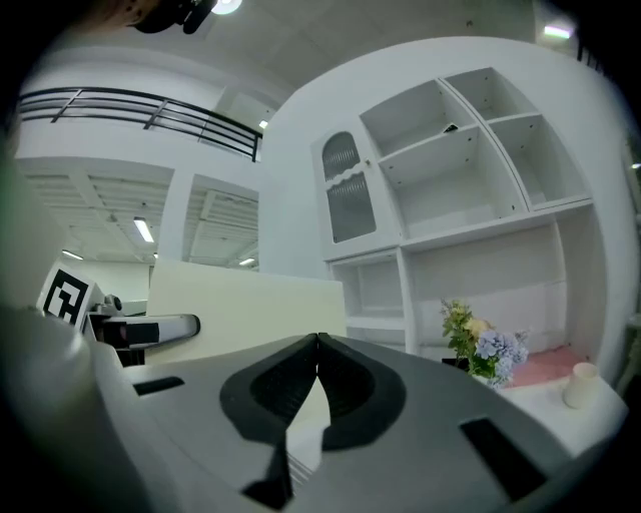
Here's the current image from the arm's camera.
the spot at pixel (449,282) range from camera (centimeters)	49.9
the spot at pixel (359,214) range from camera (centimeters)	51.8
the spot at pixel (365,322) range from camera (centimeters)	52.0
the spot at pixel (459,274) range from camera (centimeters)	47.5
the spot at pixel (401,263) range from camera (centimeters)	42.8
